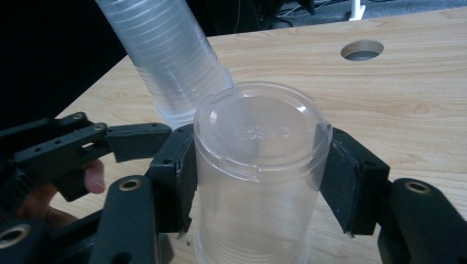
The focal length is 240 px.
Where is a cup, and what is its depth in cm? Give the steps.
Location: (263, 130)
Edge pixels: (197, 172), (322, 172)
Size in the image = 322 - 197 = 125 px
Physical size ~ 4.5 cm
Distance = focal length * physical size / size in the image = 240 * 4.5 / 125 = 8.6 cm
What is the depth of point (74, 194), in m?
0.157
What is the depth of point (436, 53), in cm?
26.6
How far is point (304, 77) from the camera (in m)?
0.315
